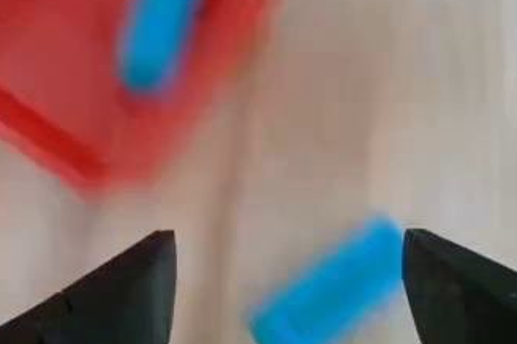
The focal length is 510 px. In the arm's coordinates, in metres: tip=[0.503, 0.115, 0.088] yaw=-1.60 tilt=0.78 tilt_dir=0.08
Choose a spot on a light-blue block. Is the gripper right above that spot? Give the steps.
Light-blue block: pixel (331, 292)
Where the gripper would land: (293, 297)
Offset right in the picture ≈ 0.012 m
Offset up in the picture ≈ 0.000 m
Picture right, in the arm's axes = (cos(yaw), sin(yaw)) = (cos(-1.60), sin(-1.60)) = (-0.029, -1.000)
Picture up, in the arm's axes = (-sin(yaw), cos(yaw)) = (1.000, -0.029)
Move = offset right * picture right + offset up * picture up = 0.012 * (-0.029, -1.000) + 0.000 * (1.000, -0.029) = (0.000, -0.012) m
Target = tip + move = (0.503, 0.115) + (0.000, -0.012) = (0.503, 0.103) m
Distance to move = sqrt(0.000^2 + (-0.012)^2) = 0.012 m
Lined up (within 0.02 m)? 0.012 < 0.02, so yes
